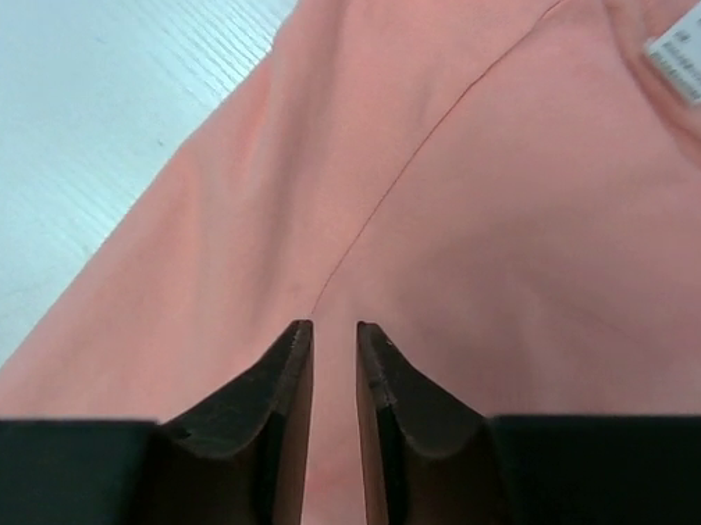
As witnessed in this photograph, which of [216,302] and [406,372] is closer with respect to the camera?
[406,372]

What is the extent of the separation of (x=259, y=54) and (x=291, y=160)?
42mm

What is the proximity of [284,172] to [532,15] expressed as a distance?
103 mm

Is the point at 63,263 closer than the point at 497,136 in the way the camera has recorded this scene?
No

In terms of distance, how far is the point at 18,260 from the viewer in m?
0.218

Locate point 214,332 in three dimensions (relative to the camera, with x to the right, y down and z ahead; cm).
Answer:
(-5.1, 2.6, 20.4)

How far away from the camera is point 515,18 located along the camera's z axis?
19.1cm

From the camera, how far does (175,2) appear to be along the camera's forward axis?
0.657ft

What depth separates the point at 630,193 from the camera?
19.2cm

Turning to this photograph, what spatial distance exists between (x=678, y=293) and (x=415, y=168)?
0.333 feet

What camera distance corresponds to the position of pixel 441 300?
0.652 feet

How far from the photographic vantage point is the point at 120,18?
0.663 feet

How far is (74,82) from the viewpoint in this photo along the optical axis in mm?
207

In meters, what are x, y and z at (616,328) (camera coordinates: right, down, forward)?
(0.094, 0.023, 0.196)

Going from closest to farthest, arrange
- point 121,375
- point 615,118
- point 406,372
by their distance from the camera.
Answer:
point 406,372, point 615,118, point 121,375

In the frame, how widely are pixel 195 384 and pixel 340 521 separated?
0.253 feet

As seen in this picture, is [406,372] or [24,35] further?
[24,35]

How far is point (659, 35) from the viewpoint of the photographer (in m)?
0.190

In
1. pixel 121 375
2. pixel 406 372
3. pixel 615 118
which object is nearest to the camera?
pixel 406 372

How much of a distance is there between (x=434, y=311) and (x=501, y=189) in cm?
5.0

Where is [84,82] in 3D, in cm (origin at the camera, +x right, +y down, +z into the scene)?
(-10.3, -7.0, 20.6)

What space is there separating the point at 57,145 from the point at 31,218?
0.105 feet

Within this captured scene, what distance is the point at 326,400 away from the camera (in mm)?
203
